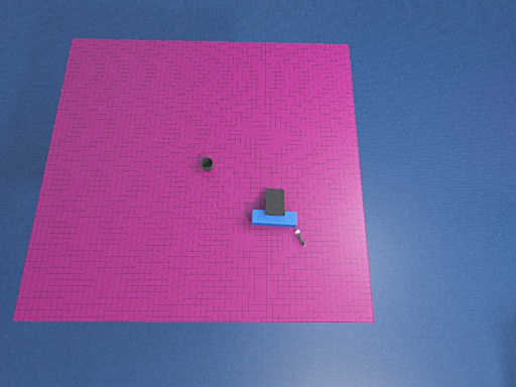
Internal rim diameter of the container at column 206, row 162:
3 centimeters
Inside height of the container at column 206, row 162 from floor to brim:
2 centimeters
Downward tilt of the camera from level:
72°
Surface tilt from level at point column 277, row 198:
27°
